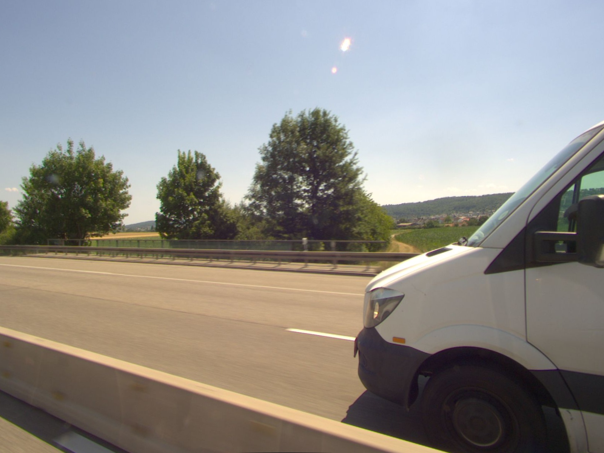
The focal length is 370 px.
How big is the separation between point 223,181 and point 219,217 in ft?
13.4

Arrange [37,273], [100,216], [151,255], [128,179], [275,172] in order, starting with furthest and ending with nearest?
[128,179], [100,216], [275,172], [151,255], [37,273]

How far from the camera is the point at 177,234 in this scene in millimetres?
30691

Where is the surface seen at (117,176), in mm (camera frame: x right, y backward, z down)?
(-16485, -32309, -4337)

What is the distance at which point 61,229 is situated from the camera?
33452 millimetres

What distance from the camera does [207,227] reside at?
102 ft

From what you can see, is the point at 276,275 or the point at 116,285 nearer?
the point at 116,285

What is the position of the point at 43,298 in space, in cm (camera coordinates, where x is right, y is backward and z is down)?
(-628, -865, 167)

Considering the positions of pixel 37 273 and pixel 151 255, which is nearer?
pixel 37 273

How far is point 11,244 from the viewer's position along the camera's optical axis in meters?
33.4

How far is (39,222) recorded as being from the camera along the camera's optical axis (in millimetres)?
32835

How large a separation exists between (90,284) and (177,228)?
74.1 feet

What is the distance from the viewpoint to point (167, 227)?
32894 mm

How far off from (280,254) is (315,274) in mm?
2150

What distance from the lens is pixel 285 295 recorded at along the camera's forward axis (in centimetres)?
949

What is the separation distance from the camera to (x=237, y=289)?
1041 cm

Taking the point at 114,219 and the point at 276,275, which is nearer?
the point at 276,275

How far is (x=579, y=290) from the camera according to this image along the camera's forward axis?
6.95 ft

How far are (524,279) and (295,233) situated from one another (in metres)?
25.6

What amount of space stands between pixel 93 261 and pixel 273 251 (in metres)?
12.4

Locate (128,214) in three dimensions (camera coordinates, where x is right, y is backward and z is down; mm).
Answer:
(-16288, -33929, -1108)

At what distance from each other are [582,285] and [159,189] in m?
35.4

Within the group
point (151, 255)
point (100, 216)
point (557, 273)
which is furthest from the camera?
point (100, 216)
